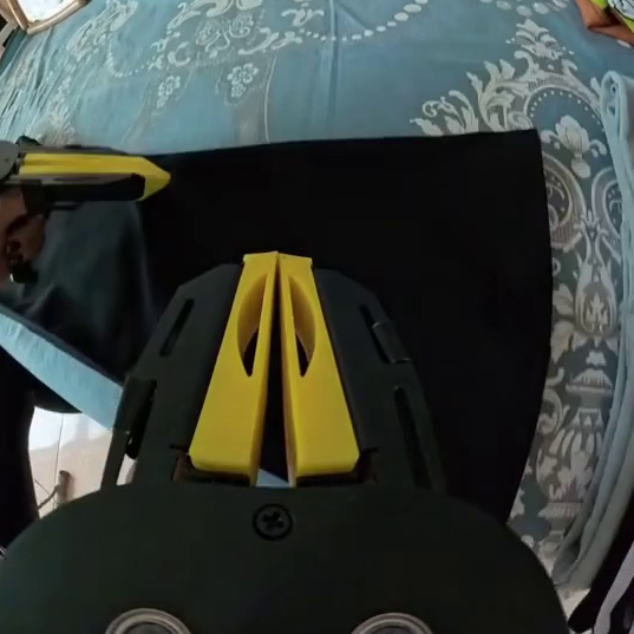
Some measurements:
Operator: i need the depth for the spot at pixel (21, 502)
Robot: The camera is 40.2 centimeters from the spot at pixel (21, 502).
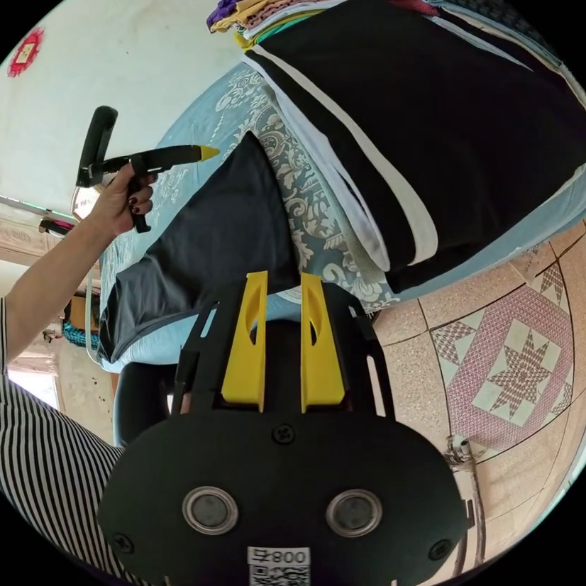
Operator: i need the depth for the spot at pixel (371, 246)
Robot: The camera is 14.7 centimeters from the spot at pixel (371, 246).
